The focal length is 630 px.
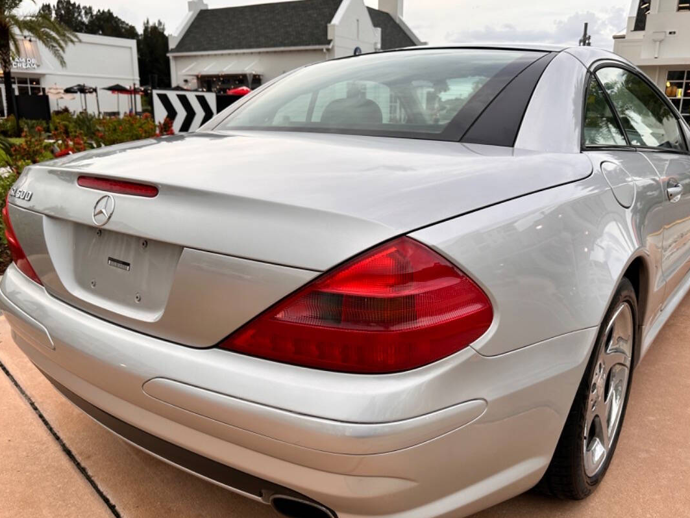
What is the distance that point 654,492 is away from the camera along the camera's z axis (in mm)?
2187

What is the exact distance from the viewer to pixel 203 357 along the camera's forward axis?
1487 mm

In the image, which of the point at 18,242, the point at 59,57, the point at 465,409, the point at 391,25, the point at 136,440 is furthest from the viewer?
the point at 391,25

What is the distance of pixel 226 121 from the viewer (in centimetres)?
272

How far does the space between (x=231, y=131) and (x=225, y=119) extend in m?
0.28

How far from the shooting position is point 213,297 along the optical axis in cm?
146

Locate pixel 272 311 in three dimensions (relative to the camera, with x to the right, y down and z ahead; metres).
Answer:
(-0.16, 0.12, 1.40)

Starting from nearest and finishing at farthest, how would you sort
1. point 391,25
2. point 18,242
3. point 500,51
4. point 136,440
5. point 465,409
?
point 465,409, point 136,440, point 18,242, point 500,51, point 391,25

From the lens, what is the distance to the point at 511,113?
6.65 feet

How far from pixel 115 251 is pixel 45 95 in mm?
38865

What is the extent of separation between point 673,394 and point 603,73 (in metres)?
1.52

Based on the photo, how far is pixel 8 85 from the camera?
77.5 feet

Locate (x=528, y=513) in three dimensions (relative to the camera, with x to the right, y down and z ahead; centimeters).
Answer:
(61, 84, 206)

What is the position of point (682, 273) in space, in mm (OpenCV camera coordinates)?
(1668, 72, 3140)

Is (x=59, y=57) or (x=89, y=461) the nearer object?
(x=89, y=461)

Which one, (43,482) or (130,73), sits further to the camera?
(130,73)

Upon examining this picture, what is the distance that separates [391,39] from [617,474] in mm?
46215

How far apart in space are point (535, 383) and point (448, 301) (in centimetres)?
39

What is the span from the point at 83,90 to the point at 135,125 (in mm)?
29391

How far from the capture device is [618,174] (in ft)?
6.90

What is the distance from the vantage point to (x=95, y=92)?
4052 centimetres

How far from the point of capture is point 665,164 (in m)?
2.67

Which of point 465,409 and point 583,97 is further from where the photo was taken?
point 583,97
